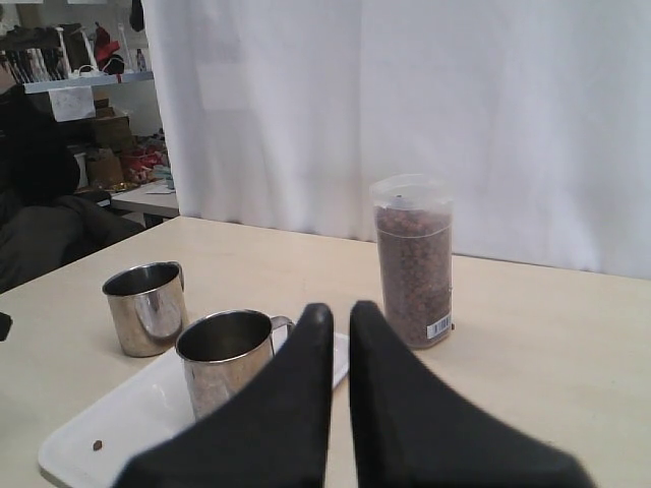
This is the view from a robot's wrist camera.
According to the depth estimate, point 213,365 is 39.4cm from the camera.
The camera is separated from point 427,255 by 47.5cm.
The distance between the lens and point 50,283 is 77.8cm.
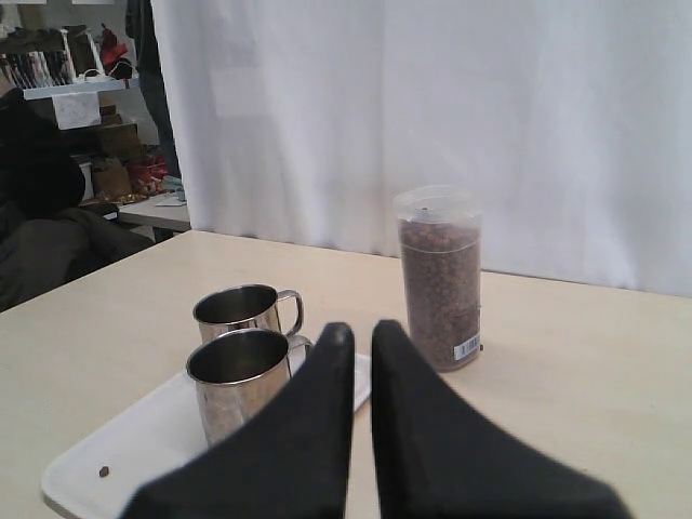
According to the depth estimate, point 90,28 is 197.6cm from the camera.
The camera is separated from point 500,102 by 64.4cm.
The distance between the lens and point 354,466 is 41.5cm.
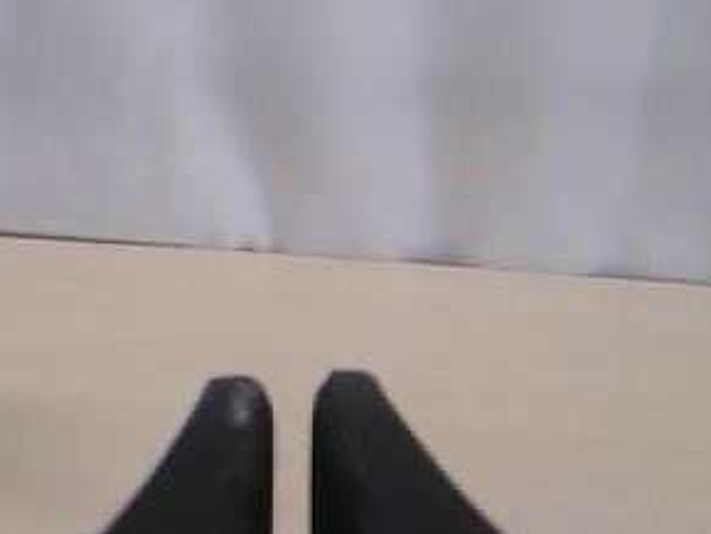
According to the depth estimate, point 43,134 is 69.2cm from the camera.
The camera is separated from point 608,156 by 68.4cm.
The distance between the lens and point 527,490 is 52.2cm.
